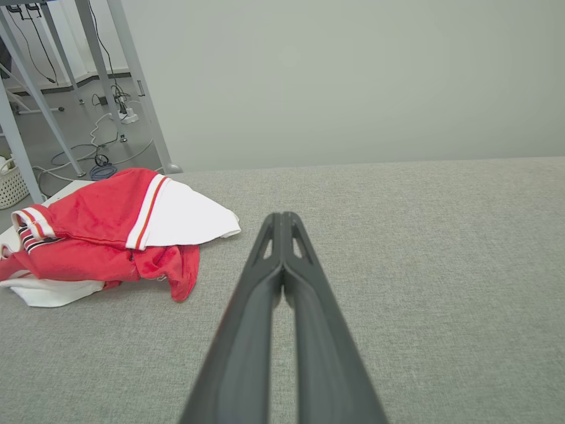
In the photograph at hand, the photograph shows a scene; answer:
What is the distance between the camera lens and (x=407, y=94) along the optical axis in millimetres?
601

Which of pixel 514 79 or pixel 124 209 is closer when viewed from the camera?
pixel 124 209

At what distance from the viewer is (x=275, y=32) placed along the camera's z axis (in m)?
0.534

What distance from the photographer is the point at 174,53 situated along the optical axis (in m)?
0.564

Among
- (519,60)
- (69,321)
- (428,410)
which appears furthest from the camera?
(519,60)

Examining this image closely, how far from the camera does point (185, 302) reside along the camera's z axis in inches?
10.42

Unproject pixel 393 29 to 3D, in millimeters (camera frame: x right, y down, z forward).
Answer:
(207, -341, 524)

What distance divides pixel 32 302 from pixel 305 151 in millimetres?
576

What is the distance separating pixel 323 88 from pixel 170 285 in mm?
505

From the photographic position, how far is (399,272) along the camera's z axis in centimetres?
27.5

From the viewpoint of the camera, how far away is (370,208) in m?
0.352

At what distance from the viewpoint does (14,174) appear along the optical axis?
104.9 centimetres

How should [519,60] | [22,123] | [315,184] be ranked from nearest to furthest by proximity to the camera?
1. [315,184]
2. [519,60]
3. [22,123]

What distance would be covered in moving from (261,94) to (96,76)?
3029 mm

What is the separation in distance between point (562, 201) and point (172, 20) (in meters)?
0.680

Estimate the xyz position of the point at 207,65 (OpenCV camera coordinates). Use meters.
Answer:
(-0.156, -0.305, 0.576)

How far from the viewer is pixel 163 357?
229 millimetres

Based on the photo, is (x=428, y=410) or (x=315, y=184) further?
(x=315, y=184)

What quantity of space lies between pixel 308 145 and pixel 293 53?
0.205m

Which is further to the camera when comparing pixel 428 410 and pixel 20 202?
pixel 20 202

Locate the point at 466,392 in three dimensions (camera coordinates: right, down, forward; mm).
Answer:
(126, 124, 200)

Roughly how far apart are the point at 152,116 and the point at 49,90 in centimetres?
262.2

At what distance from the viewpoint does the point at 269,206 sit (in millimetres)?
366
